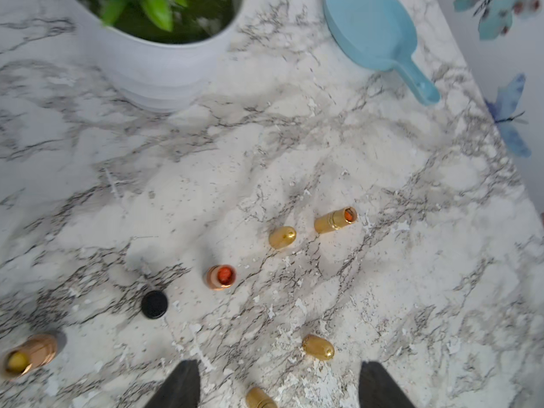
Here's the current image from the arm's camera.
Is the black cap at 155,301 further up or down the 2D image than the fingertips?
up

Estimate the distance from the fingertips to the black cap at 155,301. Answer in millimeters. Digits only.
150

